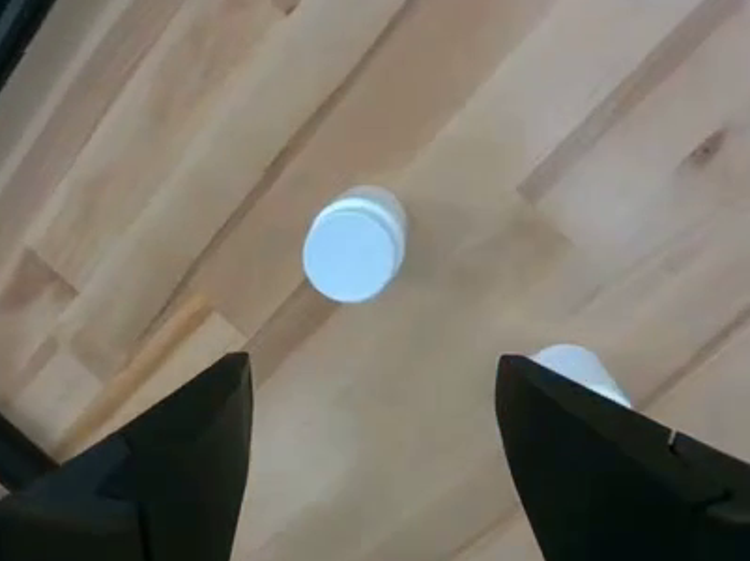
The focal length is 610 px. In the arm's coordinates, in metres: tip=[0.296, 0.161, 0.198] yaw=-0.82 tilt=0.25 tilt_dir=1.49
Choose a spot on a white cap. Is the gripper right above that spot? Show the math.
White cap: at (360, 225)
Where the gripper would land: (412, 245)
Offset right in the picture ≈ -0.017 m
Offset up in the picture ≈ 0.017 m
Picture right, in the arm's axes = (cos(yaw), sin(yaw)) = (cos(-0.82), sin(-0.82)) = (0.682, -0.731)
Picture up, in the arm's axes = (-sin(yaw), cos(yaw)) = (0.731, 0.682)
Move = offset right × picture right + offset up × picture up = -0.017 × (0.682, -0.731) + 0.017 × (0.731, 0.682) = (0.001, 0.024) m
New position = tip + move = (0.296, 0.161) + (0.001, 0.024) = (0.297, 0.185) m
Distance to move = √(0.001² + 0.024²) = 0.024 m
Lined up (within 0.02 m)? 0.024 ≥ 0.02, so no
